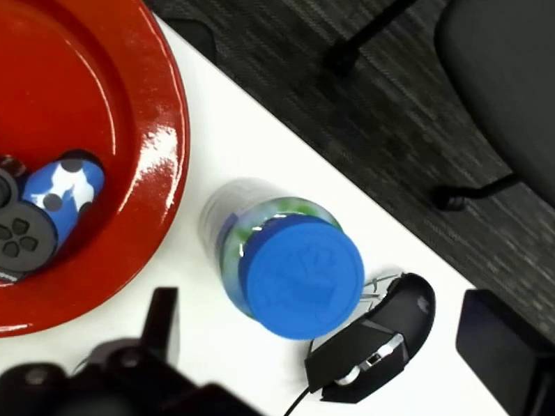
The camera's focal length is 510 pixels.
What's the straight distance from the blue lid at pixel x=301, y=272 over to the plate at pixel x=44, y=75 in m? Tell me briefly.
Around 0.207 metres.
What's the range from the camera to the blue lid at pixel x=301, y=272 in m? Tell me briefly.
Close to 0.245 metres.
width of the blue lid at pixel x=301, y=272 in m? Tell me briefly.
Approximately 0.062 metres.
